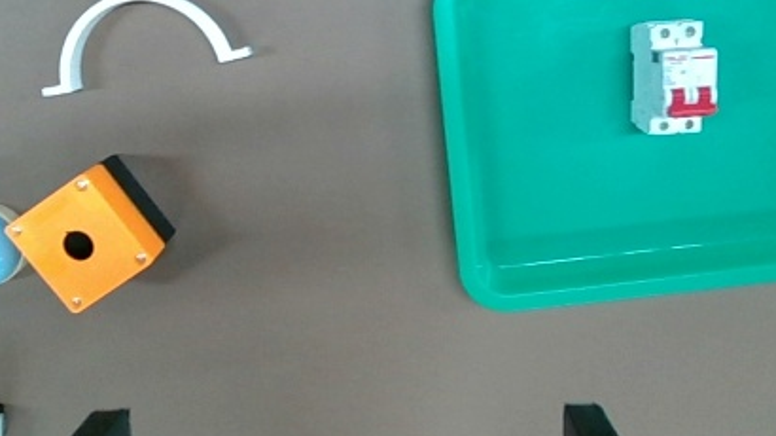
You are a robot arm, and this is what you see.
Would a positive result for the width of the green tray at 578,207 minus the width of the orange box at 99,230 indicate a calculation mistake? no
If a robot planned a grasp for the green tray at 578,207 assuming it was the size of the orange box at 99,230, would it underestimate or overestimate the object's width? underestimate
